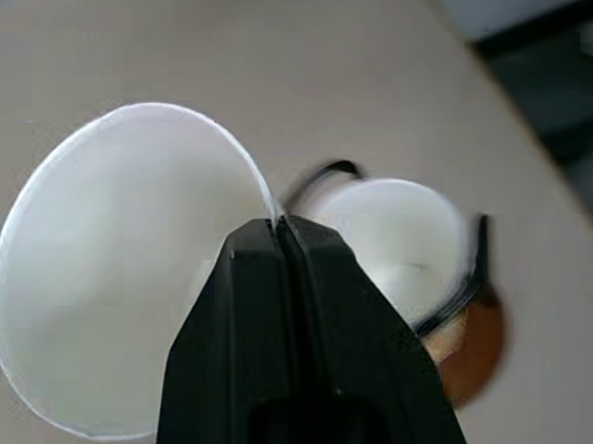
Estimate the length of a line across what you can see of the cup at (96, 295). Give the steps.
True size ≈ 7.1 cm
Endpoints: (32, 409), (199, 114)
Apparent size = sqrt((199 - 32)^2 + (409 - 114)^2) = 339 px
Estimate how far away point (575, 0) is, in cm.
100.6
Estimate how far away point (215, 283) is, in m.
0.08
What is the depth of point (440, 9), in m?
0.43
